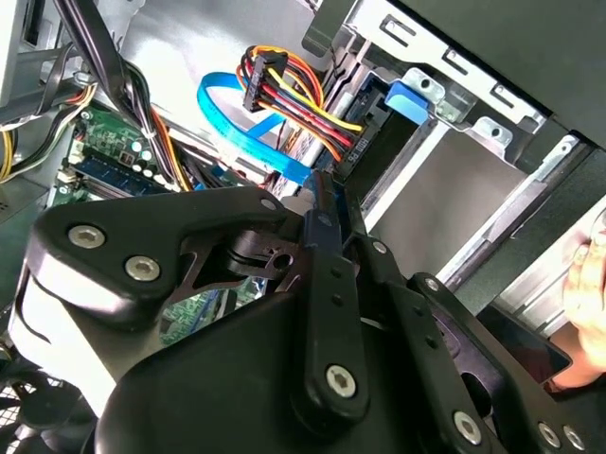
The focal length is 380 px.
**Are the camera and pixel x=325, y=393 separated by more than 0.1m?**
no

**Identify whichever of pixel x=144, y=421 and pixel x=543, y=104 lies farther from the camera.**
pixel x=543, y=104

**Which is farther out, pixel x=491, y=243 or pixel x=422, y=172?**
pixel x=422, y=172

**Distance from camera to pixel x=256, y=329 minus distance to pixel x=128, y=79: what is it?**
roughly -0.13m

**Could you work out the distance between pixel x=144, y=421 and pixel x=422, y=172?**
roughly 0.26m

